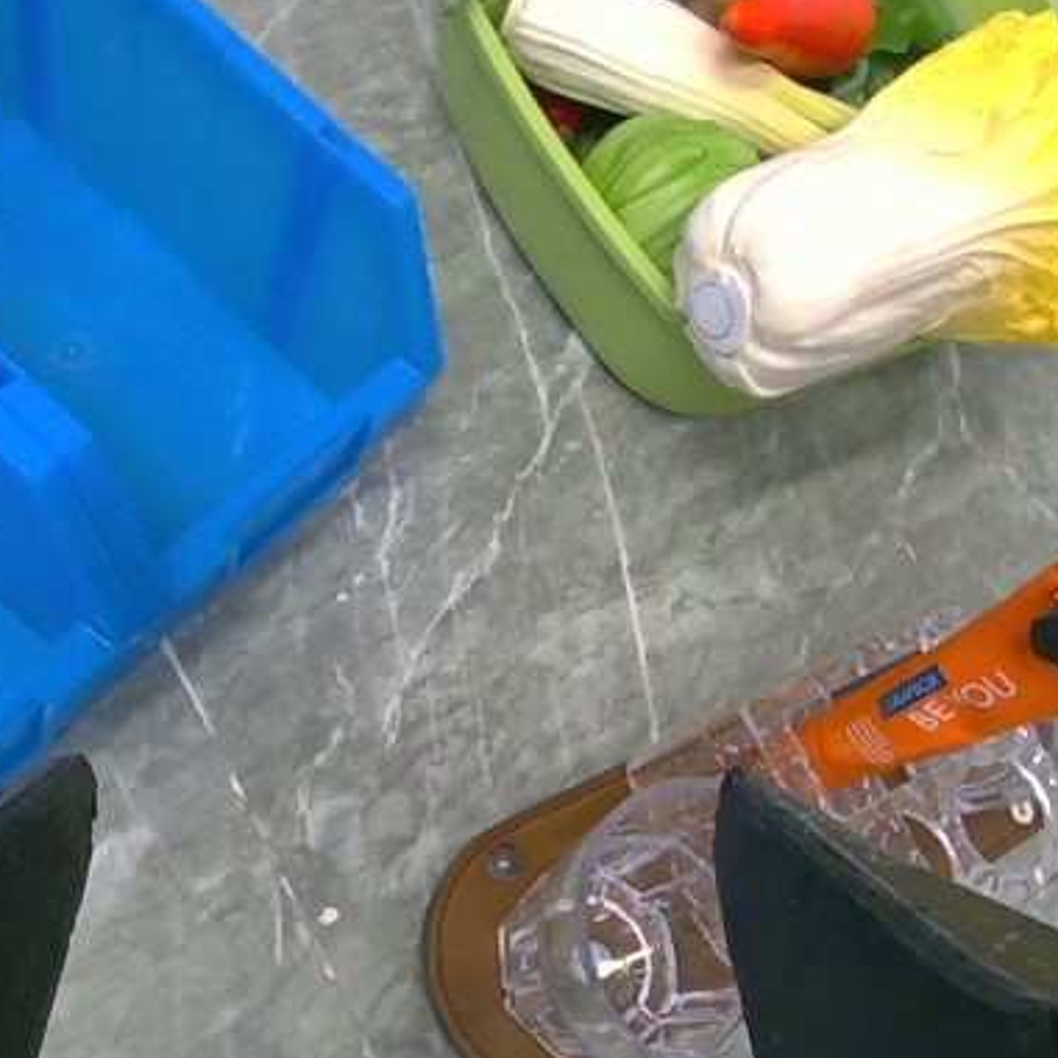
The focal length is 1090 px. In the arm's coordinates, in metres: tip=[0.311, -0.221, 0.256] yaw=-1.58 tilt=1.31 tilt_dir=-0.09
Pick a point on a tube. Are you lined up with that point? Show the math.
Tube: at (953, 705)
Where the gripper would land, going straight down: (206, 992)
Gap right in the image ≈ 0.207 m
Gap up in the image ≈ 0.082 m
Image right, in the arm's axes = (cos(yaw), sin(yaw)) = (cos(-1.58), sin(-1.58)) = (-0.009, -1.000)
Image up, in the arm's axes = (-sin(yaw), cos(yaw)) = (1.000, -0.009)
Move = gap right · image right + gap up · image up = 0.207 · (-0.009, -1.000) + 0.082 · (1.000, -0.009) = (0.080, -0.208) m
Target = tip + move = (0.311, -0.221) + (0.080, -0.208) = (0.391, -0.429) m
Distance to move = √(0.080² + (-0.208)²) = 0.223 m
Lined up (within 0.02 m)? 0.223 ≥ 0.02, so no
